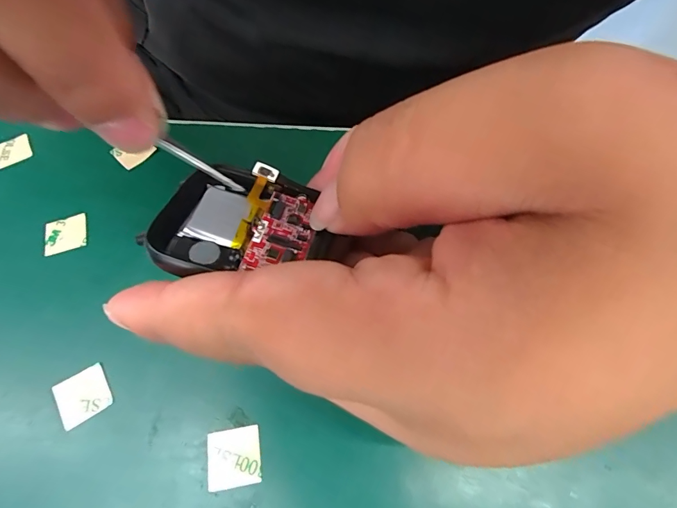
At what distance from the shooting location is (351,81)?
236mm

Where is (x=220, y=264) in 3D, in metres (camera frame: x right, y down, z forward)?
(-0.028, 0.003, 0.092)

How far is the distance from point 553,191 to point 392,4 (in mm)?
160

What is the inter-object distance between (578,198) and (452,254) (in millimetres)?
19

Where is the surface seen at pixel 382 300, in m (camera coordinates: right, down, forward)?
(0.007, 0.007, 0.061)

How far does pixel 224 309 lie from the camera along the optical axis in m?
0.072

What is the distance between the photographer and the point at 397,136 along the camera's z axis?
0.070 meters

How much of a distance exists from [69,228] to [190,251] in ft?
0.306

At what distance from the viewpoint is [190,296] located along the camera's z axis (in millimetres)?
78

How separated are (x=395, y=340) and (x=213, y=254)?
0.180 feet

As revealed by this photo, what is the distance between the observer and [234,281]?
0.249 ft

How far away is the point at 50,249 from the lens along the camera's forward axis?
0.148m

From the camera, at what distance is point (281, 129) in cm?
17.2

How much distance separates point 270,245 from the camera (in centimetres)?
9.9

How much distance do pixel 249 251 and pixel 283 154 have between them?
3.66 inches

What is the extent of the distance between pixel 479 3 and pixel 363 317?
0.173 metres

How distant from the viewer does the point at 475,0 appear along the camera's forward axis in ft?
0.555

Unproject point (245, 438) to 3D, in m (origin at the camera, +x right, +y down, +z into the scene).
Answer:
(-0.028, 0.055, 0.116)
